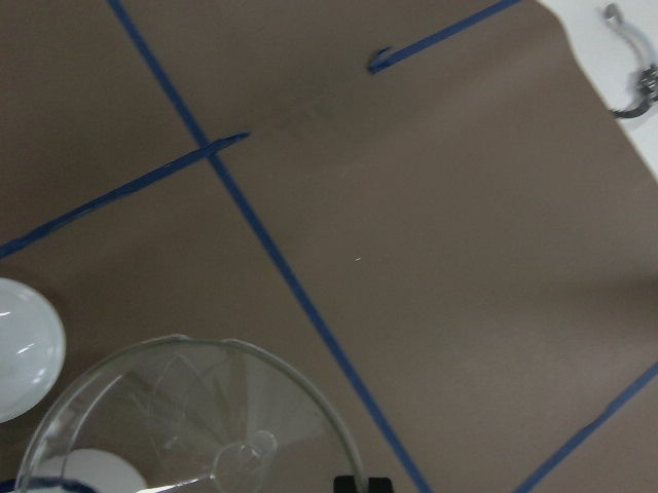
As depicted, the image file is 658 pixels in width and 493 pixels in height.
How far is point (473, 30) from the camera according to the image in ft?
1.609

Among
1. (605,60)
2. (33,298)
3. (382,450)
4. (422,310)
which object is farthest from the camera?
(605,60)

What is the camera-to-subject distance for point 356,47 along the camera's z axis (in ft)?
1.514

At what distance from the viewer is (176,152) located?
0.409m

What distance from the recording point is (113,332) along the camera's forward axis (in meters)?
0.377

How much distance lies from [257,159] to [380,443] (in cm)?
26.8

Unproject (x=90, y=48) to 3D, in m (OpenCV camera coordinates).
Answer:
(-0.204, -0.172, 0.408)

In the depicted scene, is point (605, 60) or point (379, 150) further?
point (605, 60)

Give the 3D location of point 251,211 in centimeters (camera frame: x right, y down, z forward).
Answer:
(-6.7, -3.3, 41.5)

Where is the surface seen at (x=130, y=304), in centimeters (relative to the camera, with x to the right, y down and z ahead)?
(-15.9, 4.5, 38.2)

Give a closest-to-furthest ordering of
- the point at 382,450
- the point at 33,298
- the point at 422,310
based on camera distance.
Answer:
1. the point at 33,298
2. the point at 382,450
3. the point at 422,310

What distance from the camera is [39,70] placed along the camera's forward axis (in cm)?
39.6

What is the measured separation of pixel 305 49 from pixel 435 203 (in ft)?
0.624

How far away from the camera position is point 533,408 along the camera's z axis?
1.441 ft

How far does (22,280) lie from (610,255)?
53.4 centimetres

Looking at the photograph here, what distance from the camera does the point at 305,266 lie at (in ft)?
1.367

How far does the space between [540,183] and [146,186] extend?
0.373 m

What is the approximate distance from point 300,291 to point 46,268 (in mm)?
202

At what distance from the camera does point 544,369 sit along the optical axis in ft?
1.468

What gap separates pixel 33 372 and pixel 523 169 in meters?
0.466

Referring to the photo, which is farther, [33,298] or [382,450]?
[382,450]

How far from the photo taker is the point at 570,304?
0.463 metres

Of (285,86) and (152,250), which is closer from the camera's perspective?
(152,250)
